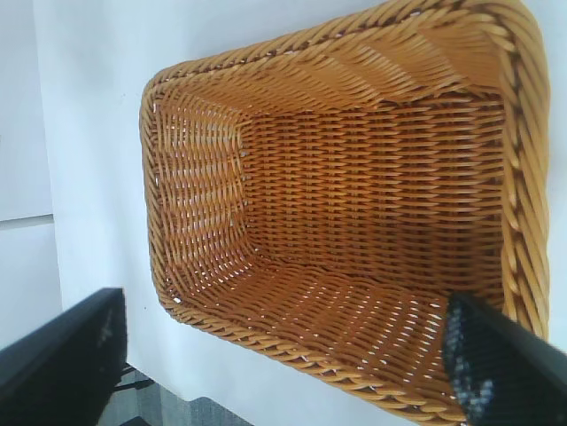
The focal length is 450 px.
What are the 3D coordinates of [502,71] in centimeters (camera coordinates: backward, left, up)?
(-16.9, -7.8, 5.0)

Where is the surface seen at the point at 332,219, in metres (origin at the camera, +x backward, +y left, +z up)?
(-0.338, -0.029, -0.011)

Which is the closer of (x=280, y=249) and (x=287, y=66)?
(x=287, y=66)

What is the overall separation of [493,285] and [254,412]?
0.929 feet

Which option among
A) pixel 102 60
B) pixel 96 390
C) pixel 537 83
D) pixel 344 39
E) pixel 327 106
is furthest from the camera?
pixel 102 60

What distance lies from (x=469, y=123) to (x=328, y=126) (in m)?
0.102

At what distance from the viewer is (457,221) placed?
27.4 centimetres

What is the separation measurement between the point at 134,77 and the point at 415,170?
1.200 feet

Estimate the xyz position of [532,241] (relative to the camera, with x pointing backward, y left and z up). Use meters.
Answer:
(-0.166, -0.087, -0.013)

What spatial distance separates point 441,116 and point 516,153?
113mm

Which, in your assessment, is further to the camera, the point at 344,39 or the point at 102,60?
the point at 102,60

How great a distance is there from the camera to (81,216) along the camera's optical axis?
663mm

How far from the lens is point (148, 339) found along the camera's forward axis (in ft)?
1.886

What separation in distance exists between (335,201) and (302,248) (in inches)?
2.11

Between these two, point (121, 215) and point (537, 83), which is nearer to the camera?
point (537, 83)

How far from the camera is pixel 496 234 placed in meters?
0.261

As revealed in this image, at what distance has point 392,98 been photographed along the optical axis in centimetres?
28.8

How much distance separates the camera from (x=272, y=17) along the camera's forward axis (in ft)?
1.159

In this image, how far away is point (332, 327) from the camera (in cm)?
27.9

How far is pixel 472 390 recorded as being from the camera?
0.348ft

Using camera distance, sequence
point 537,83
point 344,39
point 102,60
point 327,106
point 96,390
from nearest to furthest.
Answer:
point 96,390, point 537,83, point 344,39, point 327,106, point 102,60

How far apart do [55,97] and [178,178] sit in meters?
0.422

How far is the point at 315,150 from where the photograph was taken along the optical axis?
34.1 cm
